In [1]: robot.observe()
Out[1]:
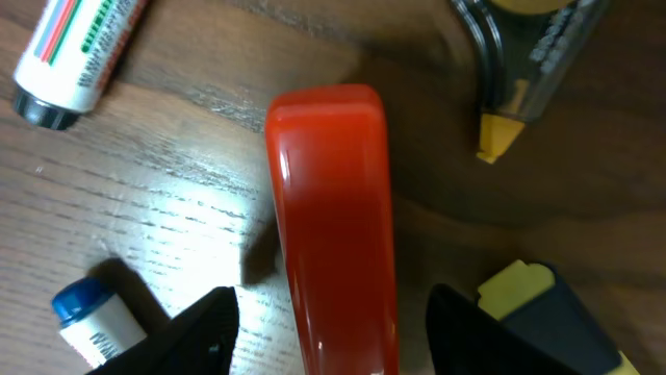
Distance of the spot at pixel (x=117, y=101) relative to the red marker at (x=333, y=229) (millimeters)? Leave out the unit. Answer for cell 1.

73

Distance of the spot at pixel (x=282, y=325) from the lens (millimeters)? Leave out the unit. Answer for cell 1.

110

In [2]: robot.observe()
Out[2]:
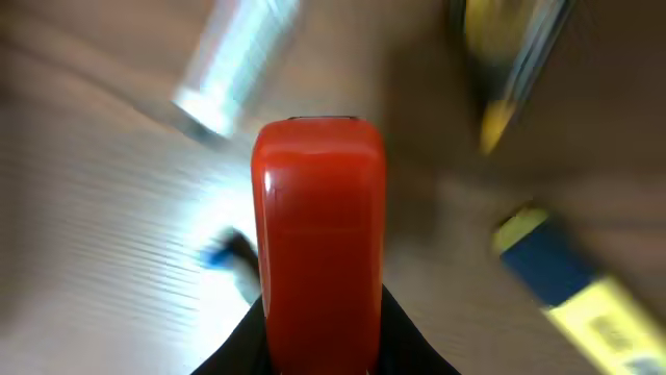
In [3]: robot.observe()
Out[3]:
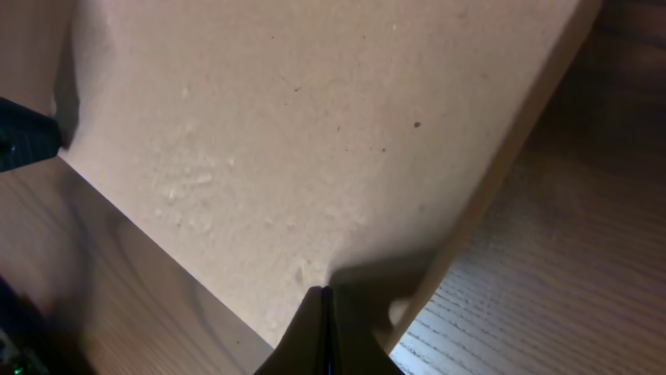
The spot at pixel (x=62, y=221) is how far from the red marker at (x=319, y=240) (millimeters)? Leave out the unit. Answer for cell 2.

162

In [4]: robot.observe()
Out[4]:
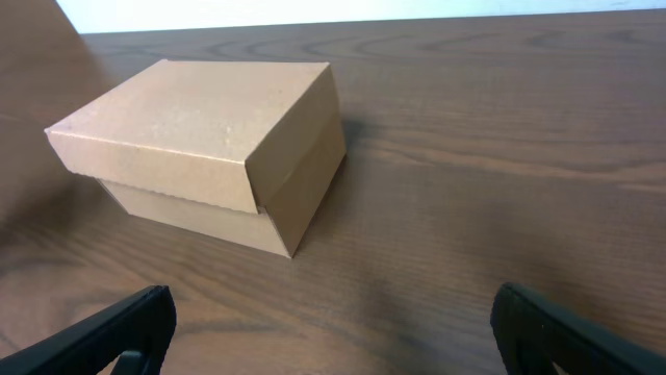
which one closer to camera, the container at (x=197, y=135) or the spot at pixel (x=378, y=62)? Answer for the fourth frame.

container at (x=197, y=135)

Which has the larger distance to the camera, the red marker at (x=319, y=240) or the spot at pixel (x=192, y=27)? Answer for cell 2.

spot at pixel (x=192, y=27)

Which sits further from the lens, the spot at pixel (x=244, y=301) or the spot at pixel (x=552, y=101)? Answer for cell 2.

spot at pixel (x=244, y=301)

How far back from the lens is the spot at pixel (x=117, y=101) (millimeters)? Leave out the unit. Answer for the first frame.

92

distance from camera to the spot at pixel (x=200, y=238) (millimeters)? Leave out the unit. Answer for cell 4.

304

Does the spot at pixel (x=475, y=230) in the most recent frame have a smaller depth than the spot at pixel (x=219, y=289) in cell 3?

no

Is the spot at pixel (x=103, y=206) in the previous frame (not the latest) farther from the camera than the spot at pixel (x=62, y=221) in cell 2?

yes

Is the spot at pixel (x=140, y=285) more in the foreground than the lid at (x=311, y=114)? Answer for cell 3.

no

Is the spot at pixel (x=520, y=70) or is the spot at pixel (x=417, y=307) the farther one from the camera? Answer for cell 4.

spot at pixel (x=520, y=70)

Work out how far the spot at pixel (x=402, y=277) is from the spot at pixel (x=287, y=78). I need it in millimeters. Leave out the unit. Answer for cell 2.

99

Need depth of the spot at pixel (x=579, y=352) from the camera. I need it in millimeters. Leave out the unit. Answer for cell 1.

90

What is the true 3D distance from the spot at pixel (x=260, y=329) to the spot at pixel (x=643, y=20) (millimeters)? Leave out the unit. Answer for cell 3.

196

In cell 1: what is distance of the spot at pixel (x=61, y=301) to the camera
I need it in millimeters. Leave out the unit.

96

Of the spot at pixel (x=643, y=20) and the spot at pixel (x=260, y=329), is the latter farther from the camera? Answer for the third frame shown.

no

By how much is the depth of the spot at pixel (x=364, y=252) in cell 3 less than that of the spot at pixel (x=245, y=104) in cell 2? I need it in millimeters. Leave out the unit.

47

